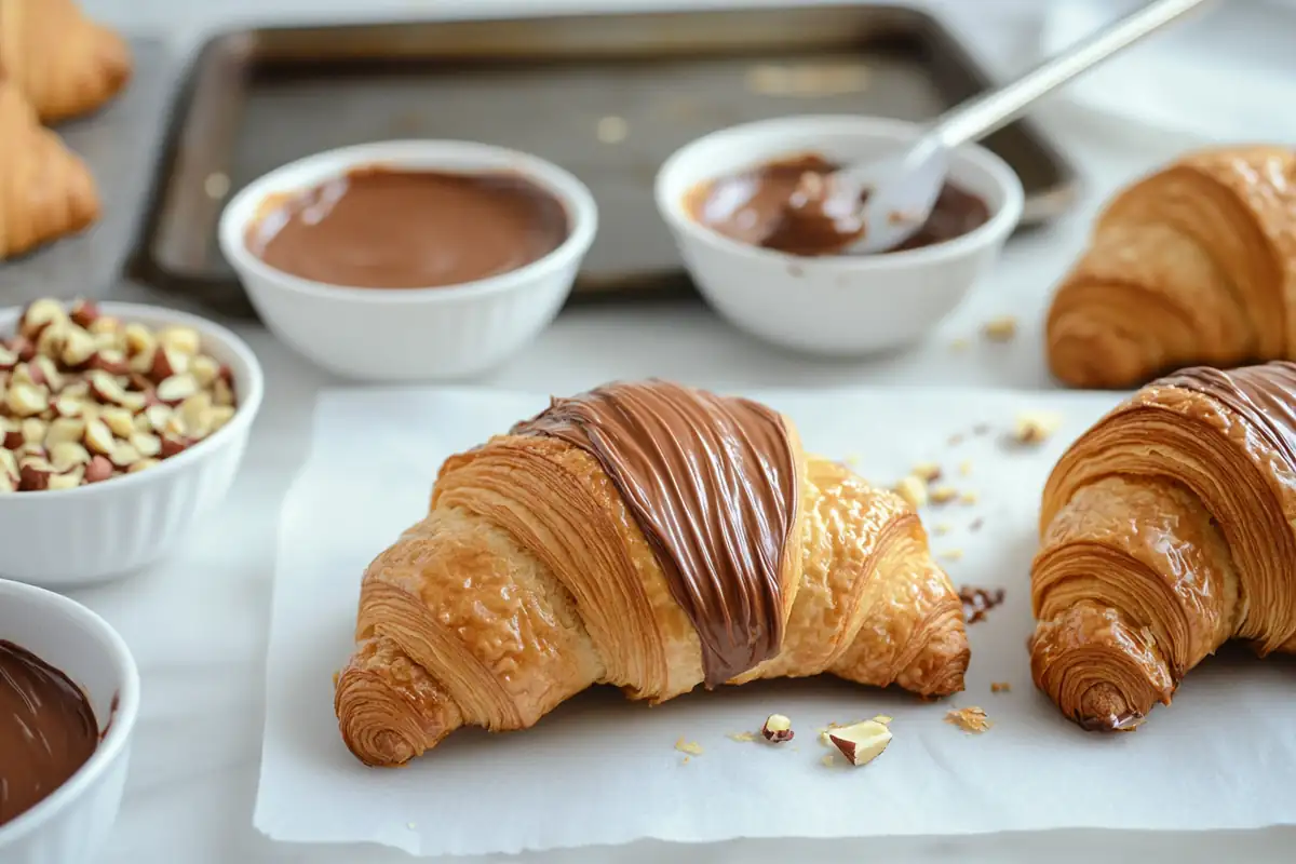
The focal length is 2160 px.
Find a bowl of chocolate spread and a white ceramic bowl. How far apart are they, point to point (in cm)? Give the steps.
Bowl of chocolate spread: at (410, 255), depth: about 63.6 cm
White ceramic bowl: at (413, 312), depth: about 60.8 cm
Difference in the image plane: about 1.9 cm
Depth difference = 63.6 - 60.8 = 2.8 cm
Distance = sqrt(difference in the image plane^2 + depth difference^2) = sqrt(1.9^2 + 2.8^2) = 3.4 cm
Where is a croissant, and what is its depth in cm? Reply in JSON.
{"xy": [640, 572], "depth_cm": 49.3}
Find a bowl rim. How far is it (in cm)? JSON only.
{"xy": [422, 160], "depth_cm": 67.7}
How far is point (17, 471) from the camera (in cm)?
53.2
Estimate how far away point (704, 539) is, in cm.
49.5
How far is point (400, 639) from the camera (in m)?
0.50
